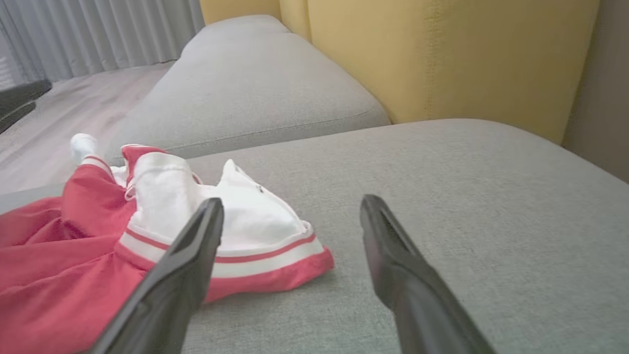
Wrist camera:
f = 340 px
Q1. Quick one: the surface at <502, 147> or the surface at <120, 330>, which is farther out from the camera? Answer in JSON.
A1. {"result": "surface at <502, 147>"}

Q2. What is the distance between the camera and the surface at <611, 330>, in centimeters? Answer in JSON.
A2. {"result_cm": 19.2}

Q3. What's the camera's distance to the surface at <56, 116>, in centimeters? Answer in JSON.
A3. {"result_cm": 210.5}

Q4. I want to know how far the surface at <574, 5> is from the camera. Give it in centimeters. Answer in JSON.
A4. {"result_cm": 53.0}

